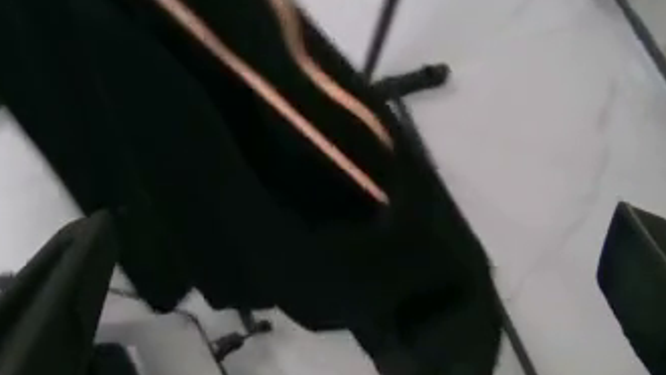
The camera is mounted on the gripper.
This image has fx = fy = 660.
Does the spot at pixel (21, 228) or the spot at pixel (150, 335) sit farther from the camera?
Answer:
spot at pixel (21, 228)
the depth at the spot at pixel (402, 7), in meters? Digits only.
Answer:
1.49
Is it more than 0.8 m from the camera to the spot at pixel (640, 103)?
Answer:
yes
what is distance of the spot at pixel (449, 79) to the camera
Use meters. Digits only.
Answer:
1.42
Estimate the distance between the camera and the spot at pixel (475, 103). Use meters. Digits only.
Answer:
1.41
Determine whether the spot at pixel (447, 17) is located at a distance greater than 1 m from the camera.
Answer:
yes
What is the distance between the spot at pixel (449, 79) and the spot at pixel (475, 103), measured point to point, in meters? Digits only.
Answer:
0.08
